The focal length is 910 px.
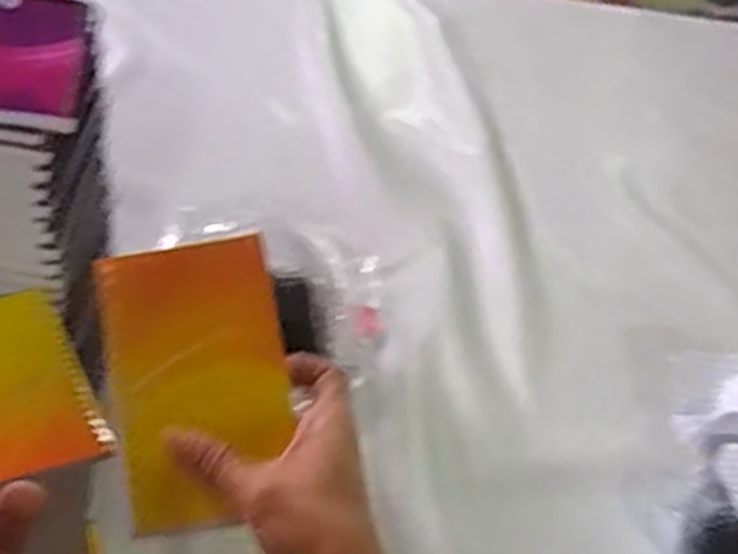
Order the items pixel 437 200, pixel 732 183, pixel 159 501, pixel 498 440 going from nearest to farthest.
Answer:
pixel 159 501
pixel 498 440
pixel 437 200
pixel 732 183

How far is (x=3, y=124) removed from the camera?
429 millimetres

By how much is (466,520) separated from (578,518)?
0.076 meters

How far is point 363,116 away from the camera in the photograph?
101.4 cm

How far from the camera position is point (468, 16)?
1.252 meters

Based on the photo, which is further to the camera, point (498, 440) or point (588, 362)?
point (588, 362)

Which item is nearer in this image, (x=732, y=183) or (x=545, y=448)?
(x=545, y=448)

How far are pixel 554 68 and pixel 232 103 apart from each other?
0.431m

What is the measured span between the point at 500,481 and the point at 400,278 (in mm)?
226

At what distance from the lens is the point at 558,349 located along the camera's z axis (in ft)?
2.570

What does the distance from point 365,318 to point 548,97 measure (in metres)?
0.543

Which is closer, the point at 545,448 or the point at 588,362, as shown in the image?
the point at 545,448

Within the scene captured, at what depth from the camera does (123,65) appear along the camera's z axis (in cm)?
100.4

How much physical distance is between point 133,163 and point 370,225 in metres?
0.235

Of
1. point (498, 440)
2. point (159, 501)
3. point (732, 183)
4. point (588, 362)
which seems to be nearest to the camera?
point (159, 501)

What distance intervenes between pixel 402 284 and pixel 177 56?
423 mm

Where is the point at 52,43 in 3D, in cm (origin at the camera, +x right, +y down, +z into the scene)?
(-17.2, -12.6, 49.1)

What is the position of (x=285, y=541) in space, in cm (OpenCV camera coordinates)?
(-3.3, 10.6, 35.5)

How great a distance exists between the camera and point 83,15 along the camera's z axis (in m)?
0.524

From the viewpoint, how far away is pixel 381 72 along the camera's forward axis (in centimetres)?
105.7

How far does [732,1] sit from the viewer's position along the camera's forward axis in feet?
5.462

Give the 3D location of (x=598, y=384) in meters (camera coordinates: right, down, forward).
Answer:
(0.181, 0.088, 0.756)

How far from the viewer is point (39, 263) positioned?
0.482 meters
